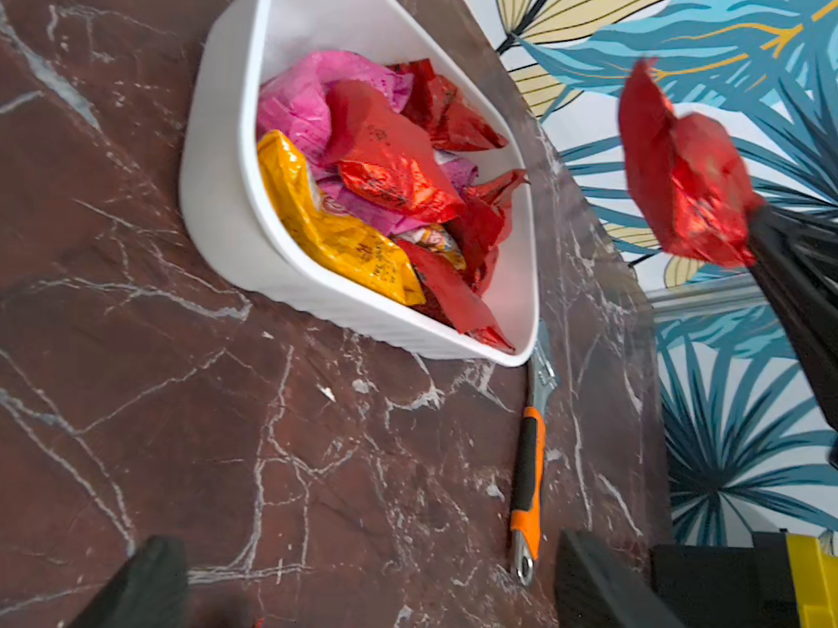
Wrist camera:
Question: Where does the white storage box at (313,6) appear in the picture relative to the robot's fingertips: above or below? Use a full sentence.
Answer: In the picture, the white storage box at (313,6) is above the robot's fingertips.

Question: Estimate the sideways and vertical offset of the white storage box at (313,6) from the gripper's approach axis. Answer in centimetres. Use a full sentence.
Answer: To center the white storage box at (313,6) on the tool axis, the gripper moves 2.9 centimetres left and 5.7 centimetres up.

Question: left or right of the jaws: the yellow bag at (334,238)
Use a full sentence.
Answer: From the hand's current position, the yellow bag at (334,238) is to the left.

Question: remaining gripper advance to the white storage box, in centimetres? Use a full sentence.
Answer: Depth-wise, along the approach, the white storage box lies in front of the fingers by 25.1 centimetres.

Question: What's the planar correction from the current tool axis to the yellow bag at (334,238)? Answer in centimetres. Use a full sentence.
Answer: The alignment correction needed for the yellow bag at (334,238) in the tool frame is 1.5 centimetres left and 2.2 centimetres down.

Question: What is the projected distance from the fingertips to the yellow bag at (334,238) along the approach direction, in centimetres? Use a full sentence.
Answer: Along the gripper's pointing direction, the yellow bag at (334,238) lies ahead of the fingertips by 15.6 centimetres.

